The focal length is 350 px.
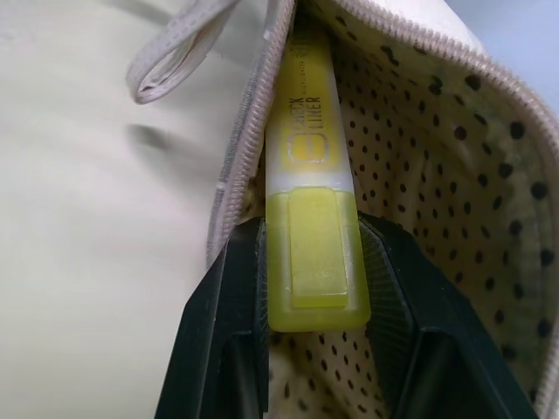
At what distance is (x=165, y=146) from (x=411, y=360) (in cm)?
13.4

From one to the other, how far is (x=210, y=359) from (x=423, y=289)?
0.040 metres

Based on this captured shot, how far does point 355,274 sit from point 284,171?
0.035 metres

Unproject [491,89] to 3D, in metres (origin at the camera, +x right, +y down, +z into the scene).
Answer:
(0.046, -0.026, 0.073)

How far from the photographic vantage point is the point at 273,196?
9.5cm

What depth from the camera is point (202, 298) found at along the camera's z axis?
0.066m

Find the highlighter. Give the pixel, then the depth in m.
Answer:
[309,209], 0.090 m

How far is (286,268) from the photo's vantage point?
0.273ft

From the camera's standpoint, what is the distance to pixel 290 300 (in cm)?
7.9

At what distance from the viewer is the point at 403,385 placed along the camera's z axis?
0.062 metres

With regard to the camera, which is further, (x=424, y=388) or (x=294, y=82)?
(x=294, y=82)

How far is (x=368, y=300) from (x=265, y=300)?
0.080ft

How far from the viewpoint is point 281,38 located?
94mm

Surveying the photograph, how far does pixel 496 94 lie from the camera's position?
2.89 inches

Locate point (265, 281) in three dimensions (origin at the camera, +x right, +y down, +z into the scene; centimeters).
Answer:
(-0.2, 1.7, 8.1)

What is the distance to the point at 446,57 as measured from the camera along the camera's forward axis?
0.245ft

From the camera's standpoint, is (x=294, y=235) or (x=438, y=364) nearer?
(x=438, y=364)

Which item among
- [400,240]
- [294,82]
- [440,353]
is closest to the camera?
[440,353]
